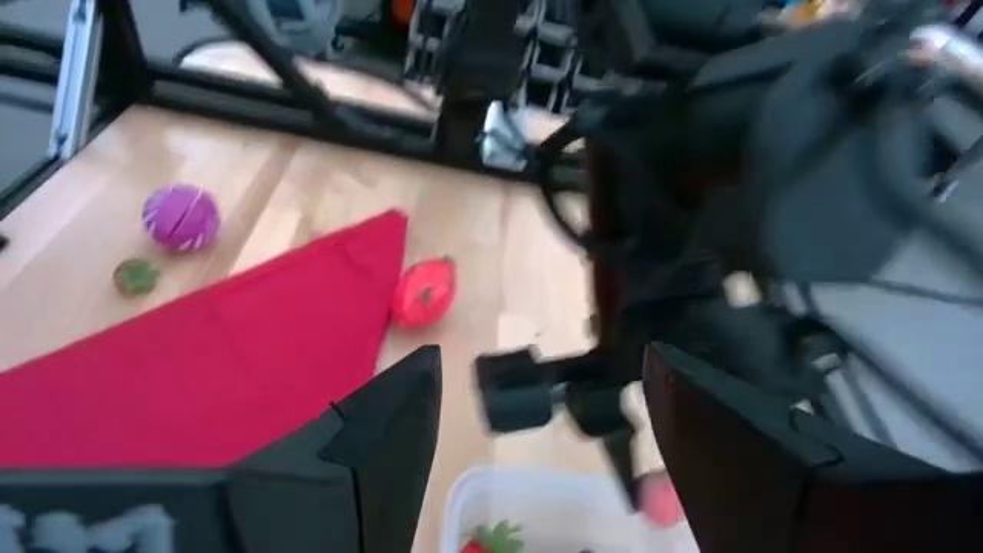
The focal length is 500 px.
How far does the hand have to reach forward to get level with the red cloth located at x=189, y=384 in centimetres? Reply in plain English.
19.9 cm in the pointing direction.
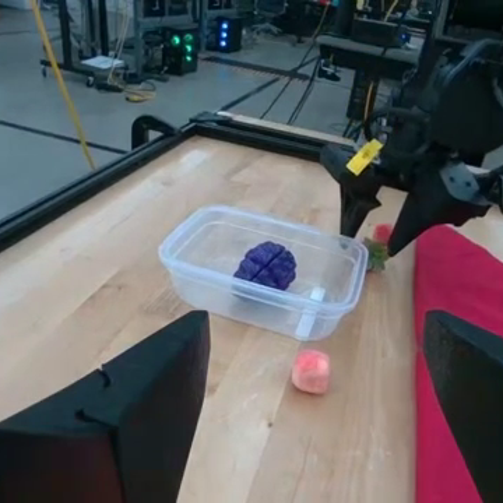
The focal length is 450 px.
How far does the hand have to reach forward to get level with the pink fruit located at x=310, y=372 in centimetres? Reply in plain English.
18.1 cm in the pointing direction.
